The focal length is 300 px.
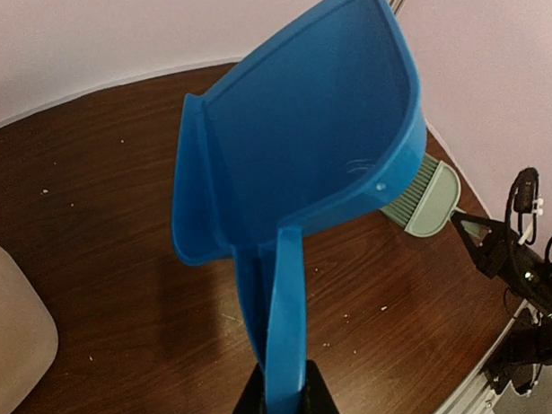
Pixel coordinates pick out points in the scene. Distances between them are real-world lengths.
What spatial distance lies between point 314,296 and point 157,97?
0.408 meters

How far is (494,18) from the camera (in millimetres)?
422

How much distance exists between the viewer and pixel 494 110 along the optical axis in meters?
0.507

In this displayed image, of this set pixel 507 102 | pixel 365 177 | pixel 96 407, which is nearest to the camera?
pixel 365 177

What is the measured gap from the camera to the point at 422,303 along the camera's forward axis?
40.4 cm

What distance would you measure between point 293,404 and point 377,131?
8.1 cm

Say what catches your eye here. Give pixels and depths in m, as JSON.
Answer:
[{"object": "pan", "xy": [319, 127], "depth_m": 0.104}]

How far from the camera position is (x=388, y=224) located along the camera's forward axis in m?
0.456

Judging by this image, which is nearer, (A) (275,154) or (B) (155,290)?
(A) (275,154)

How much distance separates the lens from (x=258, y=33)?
0.545 meters

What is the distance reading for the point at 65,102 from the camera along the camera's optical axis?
0.424m

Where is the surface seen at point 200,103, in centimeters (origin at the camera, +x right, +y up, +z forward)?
(-4.4, 6.0, 16.6)

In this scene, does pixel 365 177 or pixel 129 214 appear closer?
pixel 365 177

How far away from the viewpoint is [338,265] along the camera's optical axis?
403mm

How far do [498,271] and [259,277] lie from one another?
13.68 inches

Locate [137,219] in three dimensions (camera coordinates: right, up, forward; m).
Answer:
(-0.180, -0.015, 0.365)

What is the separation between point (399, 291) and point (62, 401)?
47.1 centimetres

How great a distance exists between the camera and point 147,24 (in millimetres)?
417
